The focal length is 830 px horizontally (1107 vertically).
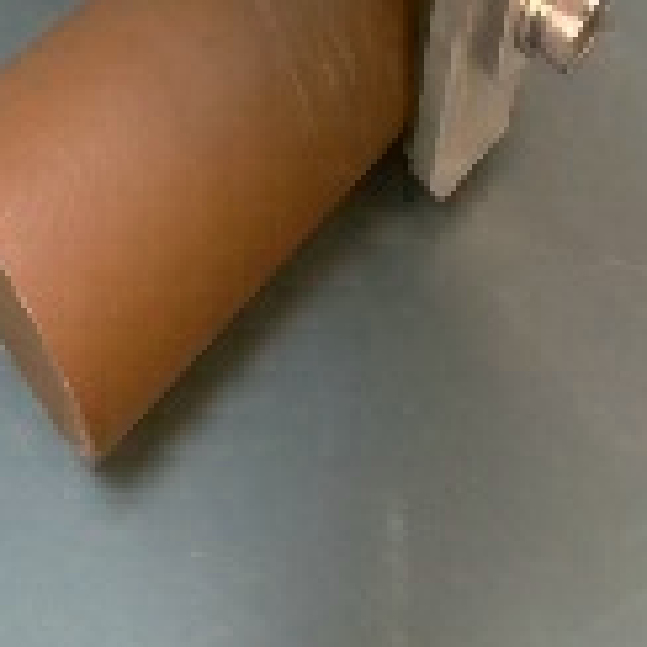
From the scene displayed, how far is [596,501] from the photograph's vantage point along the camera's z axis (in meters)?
0.122

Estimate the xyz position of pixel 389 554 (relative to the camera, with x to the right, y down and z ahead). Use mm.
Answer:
(9, 24, 118)

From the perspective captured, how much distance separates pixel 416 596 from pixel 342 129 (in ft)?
0.160

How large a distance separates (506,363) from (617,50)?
5.9 centimetres

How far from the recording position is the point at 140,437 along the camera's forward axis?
0.409 feet

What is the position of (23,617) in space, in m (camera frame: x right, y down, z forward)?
(-0.040, 0.030, 0.114)

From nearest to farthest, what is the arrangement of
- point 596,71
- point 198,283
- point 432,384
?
point 198,283, point 432,384, point 596,71

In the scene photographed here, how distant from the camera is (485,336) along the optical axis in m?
0.133

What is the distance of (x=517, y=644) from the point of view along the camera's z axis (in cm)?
11.4

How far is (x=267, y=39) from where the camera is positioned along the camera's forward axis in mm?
107

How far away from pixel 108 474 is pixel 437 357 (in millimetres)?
51

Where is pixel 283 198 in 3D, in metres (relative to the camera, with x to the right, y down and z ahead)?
(-0.005, -0.013, 0.112)

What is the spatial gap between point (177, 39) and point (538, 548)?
0.072m

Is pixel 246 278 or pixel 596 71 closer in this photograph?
pixel 246 278

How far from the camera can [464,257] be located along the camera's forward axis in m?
0.139

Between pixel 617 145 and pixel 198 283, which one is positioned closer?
pixel 198 283

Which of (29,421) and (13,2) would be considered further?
(13,2)

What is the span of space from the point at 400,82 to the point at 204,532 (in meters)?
0.056

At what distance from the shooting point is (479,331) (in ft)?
0.436

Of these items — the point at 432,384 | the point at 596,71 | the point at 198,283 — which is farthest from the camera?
the point at 596,71

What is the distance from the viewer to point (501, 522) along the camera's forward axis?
0.395 ft

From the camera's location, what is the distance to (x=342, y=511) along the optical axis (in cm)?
12.1
